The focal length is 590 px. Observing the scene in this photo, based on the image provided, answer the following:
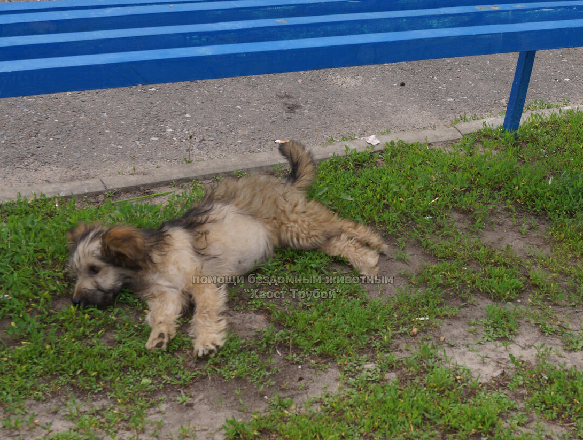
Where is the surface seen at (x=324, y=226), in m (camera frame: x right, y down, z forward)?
(0.22, 0.04, 3.93)

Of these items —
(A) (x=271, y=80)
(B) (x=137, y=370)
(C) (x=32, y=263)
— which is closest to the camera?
(B) (x=137, y=370)

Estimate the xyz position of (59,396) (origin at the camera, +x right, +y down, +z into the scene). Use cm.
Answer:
(-116, 88, 293)

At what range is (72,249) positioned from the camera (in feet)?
11.5

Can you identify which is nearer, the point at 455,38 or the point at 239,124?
the point at 455,38

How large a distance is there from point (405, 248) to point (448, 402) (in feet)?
4.63

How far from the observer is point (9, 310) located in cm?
340

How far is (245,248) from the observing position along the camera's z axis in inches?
146

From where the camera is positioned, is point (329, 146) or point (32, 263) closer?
point (32, 263)

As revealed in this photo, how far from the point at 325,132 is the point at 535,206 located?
2.05 m

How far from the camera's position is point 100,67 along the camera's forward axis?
2834 millimetres

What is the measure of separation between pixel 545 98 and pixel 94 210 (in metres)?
4.99

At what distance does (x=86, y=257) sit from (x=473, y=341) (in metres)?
2.25

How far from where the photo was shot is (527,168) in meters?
4.83

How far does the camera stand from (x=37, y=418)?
280cm

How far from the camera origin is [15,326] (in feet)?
10.7

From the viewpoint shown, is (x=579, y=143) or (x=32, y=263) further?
(x=579, y=143)

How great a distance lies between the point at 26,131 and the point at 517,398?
4654 millimetres

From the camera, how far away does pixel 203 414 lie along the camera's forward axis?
112 inches

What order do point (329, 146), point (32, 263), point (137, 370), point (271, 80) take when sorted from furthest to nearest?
point (271, 80) → point (329, 146) → point (32, 263) → point (137, 370)

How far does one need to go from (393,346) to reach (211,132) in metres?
3.05

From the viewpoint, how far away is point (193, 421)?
2820mm

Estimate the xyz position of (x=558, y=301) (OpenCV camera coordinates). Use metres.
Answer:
(1.64, 0.50, 3.61)
